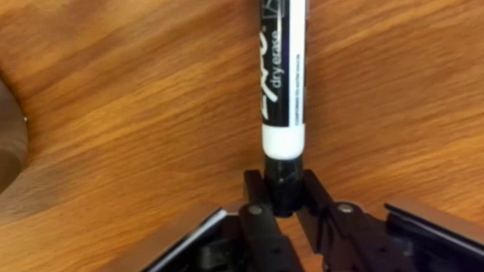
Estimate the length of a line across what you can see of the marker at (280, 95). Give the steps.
Real span ≈ 1.6 cm
Edge pixels: (262, 95), (304, 95)
Span in the image = 304 - 262 = 42 px
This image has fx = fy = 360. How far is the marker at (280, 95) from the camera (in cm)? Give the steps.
Distance = focal length * real span / span in the image = 360 * 1.6 / 42 = 13.7 cm
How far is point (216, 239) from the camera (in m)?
0.121
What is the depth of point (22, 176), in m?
0.205
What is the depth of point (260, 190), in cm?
14.9
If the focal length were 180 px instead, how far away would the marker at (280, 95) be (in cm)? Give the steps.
Distance = focal length * real span / span in the image = 180 * 1.6 / 42 = 6.9 cm
